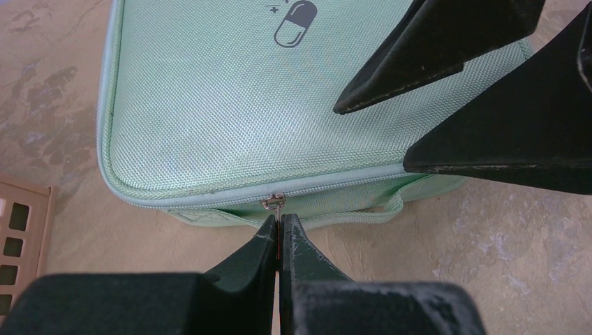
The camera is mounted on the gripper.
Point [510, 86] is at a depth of eleven centimetres.
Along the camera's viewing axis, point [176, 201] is fifteen centimetres out.
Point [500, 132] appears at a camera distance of eleven centimetres.
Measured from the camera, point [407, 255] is twenty-two centimetres away.
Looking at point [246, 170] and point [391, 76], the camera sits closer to point [391, 76].
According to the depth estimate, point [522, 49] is sixteen centimetres from the camera.
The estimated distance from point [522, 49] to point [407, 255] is fifteen centimetres.
